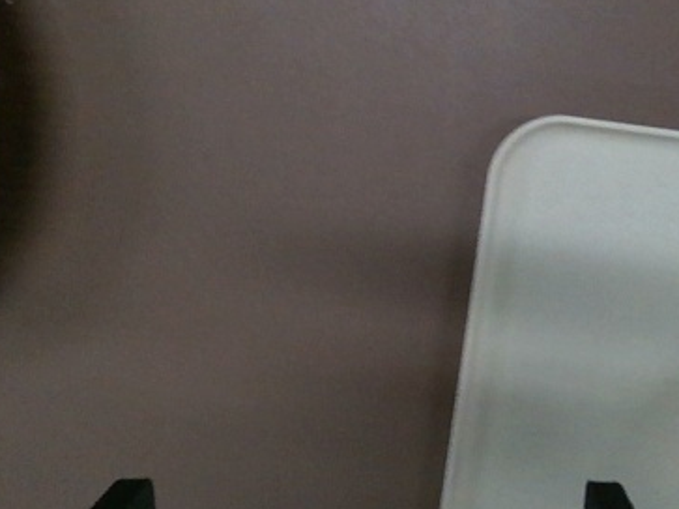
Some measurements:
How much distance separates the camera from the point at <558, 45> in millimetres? ~339 mm
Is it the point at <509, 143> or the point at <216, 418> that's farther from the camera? the point at <216, 418>
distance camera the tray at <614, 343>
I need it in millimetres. ~356 mm
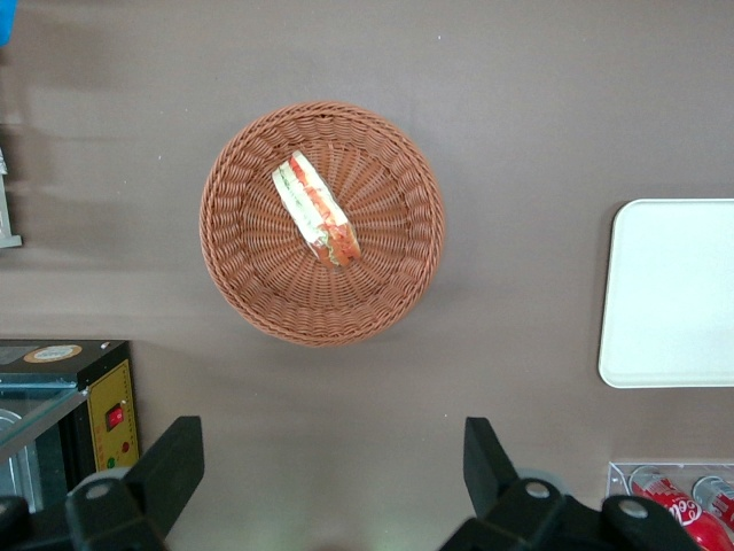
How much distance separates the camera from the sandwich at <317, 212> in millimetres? ~470 mm
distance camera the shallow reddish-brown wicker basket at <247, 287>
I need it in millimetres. ~569 mm
